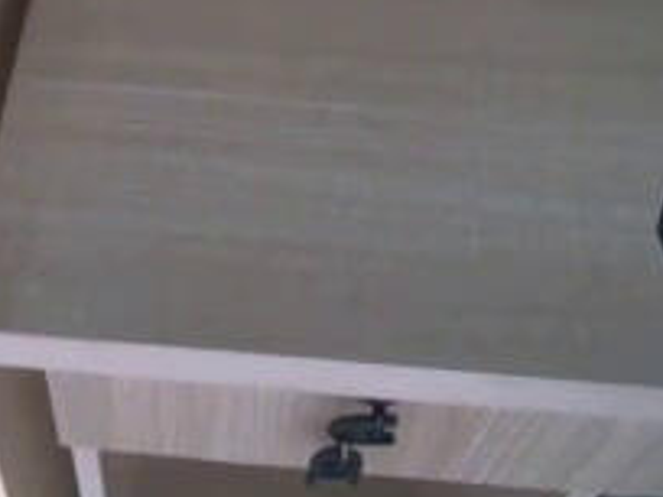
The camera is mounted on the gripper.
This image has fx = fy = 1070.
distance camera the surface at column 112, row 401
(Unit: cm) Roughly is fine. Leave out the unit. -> 47
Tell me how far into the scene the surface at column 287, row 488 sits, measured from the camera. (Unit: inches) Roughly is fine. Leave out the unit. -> 39
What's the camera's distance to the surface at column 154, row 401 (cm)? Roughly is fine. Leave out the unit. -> 47
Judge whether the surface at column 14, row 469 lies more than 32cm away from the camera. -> Yes
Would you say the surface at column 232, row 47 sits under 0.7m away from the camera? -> Yes
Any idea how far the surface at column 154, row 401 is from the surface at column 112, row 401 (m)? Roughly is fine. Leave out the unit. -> 0.02
